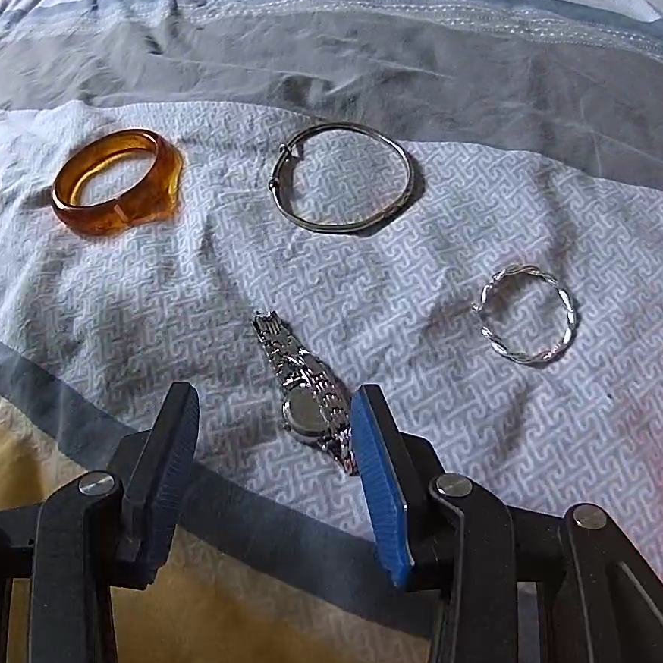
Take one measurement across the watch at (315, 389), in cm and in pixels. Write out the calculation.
Real size: about 2.2 cm
Edge pixels: (281, 401), (340, 382)
Size in pixels = sqrt((340 - 281)^2 + (401 - 382)^2) = 62 px
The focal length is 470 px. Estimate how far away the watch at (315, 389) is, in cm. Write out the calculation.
Distance from the camera = focal length * real size / size in pixels = 470 * 2.2 / 62 = 16.7 cm
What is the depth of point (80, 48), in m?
0.419
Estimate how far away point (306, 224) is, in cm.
20.5
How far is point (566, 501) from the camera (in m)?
0.115
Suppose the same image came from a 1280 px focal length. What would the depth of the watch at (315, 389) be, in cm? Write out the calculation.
Distance from the camera = focal length * real size / size in pixels = 1280 * 2.2 / 62 = 45.4 cm
